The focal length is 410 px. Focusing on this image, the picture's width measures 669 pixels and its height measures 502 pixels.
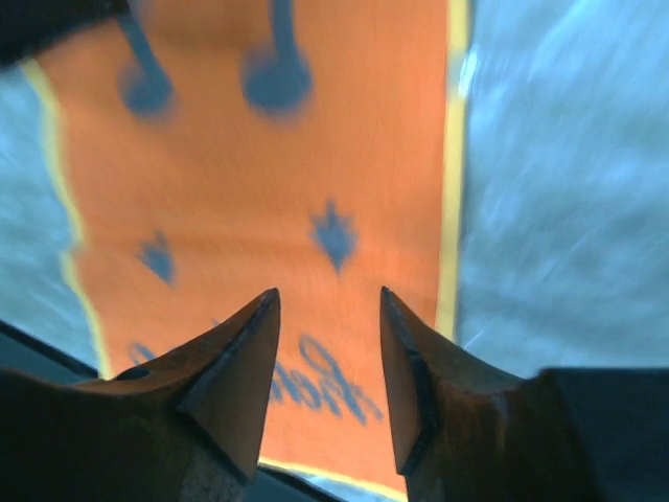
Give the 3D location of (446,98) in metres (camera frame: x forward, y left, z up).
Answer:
(0.190, -0.048, 0.069)

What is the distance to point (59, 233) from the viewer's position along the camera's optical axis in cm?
28.5

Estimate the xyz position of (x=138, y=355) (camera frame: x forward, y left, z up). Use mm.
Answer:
(291, 145, -76)

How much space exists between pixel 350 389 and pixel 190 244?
0.132 m

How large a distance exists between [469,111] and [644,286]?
112 mm

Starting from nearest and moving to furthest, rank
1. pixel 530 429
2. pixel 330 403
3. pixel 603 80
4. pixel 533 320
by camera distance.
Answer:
pixel 530 429 < pixel 603 80 < pixel 533 320 < pixel 330 403

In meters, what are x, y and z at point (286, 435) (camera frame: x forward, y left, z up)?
(0.269, 0.036, -0.123)

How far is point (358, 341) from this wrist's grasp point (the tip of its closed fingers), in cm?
9.4

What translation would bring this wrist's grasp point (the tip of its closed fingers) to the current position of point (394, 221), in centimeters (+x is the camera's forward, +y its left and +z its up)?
(6.2, -3.2, 3.3)

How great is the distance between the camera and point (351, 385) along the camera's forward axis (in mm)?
244

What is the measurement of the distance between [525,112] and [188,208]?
19.0 centimetres

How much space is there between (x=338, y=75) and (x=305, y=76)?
17 mm

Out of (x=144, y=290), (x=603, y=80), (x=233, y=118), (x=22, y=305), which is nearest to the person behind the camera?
(x=603, y=80)

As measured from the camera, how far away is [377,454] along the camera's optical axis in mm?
251

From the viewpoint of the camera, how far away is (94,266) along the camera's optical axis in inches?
11.13

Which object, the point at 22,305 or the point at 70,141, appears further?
the point at 22,305

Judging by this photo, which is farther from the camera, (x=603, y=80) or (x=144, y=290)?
(x=144, y=290)

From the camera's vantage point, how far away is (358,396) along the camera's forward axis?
24.5cm

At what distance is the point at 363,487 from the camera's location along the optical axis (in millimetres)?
261

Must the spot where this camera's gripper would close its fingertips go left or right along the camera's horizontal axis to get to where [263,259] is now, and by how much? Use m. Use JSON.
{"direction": "left", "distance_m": 0.041}

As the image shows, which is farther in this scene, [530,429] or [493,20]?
[493,20]

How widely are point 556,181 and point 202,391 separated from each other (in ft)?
0.576

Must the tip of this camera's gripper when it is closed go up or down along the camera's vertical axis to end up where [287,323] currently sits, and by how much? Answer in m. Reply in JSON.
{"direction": "down", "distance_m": 0.026}

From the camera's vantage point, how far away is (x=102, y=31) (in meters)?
0.235

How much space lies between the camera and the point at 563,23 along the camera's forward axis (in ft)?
0.557

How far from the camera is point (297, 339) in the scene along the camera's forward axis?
0.812 feet

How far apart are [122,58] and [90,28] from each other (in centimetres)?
2.7
